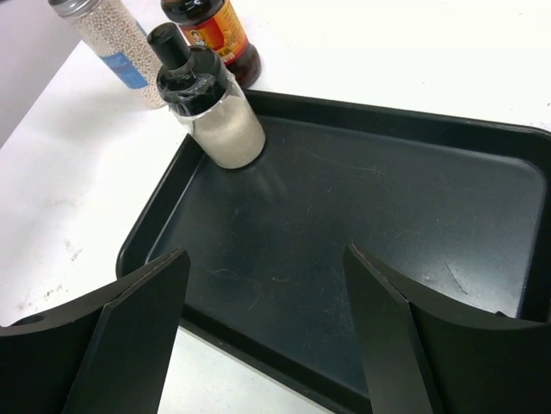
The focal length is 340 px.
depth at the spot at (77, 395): 0.07 metres
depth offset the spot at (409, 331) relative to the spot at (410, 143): -0.23 metres
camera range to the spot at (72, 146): 0.47 metres
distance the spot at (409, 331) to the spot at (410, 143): 0.26 metres
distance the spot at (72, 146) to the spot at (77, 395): 0.49 metres
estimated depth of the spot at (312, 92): 0.37 metres
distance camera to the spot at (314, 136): 0.34 metres
